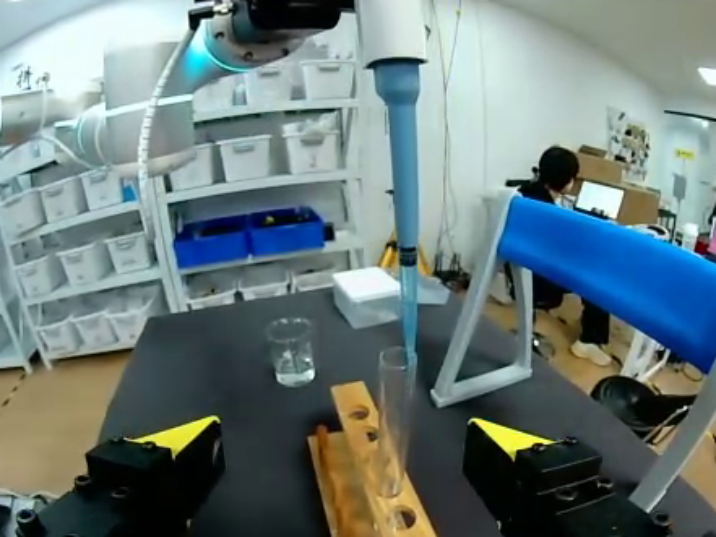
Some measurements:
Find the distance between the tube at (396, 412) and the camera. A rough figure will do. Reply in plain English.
The depth is 18 centimeters.

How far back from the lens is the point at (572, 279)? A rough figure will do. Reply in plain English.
About 26 centimeters.

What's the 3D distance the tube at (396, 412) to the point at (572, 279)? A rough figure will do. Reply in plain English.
It's about 20 centimeters.

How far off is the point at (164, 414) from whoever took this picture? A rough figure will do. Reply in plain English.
40 centimeters.

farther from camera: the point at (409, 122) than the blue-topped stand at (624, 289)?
no

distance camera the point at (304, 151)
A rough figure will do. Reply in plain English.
It's roughly 177 centimeters from the lens.

